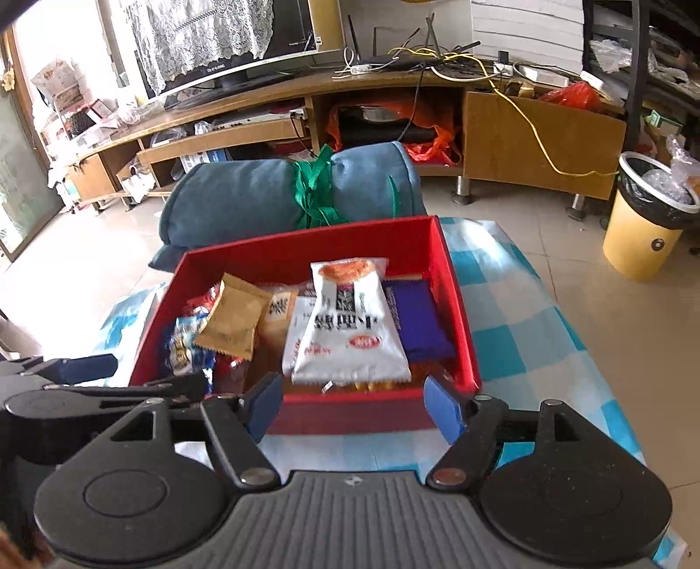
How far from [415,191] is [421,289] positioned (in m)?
0.17

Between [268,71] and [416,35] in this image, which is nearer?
[416,35]

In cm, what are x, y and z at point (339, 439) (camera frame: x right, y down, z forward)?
(-1.1, 10.6, 24.3)

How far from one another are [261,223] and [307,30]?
76.9 centimetres

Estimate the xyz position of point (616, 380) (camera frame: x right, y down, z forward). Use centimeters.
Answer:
(54.0, 15.5, 49.3)

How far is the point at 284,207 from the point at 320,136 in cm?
51.7

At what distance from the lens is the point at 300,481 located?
2.17 inches

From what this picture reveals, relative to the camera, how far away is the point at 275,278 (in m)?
0.35

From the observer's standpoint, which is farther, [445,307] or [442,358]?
[445,307]

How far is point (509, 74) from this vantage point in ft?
1.98

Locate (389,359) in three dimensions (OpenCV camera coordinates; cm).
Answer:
(2.3, 3.5, 20.5)

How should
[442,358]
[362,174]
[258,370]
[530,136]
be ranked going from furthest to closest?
[530,136]
[362,174]
[258,370]
[442,358]

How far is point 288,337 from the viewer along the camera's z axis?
261 mm

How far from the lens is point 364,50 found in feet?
2.67

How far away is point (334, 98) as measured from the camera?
77.1cm

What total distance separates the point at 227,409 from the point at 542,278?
774 millimetres

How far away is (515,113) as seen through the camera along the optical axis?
1.897 ft

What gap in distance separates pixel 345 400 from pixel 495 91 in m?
0.73

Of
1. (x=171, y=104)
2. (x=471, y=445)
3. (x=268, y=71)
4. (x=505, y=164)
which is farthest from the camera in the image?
(x=171, y=104)

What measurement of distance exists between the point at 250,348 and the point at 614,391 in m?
0.66

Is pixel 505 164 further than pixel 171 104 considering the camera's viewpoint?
No

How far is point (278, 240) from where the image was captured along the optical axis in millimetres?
320

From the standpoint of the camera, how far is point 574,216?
79.4 cm
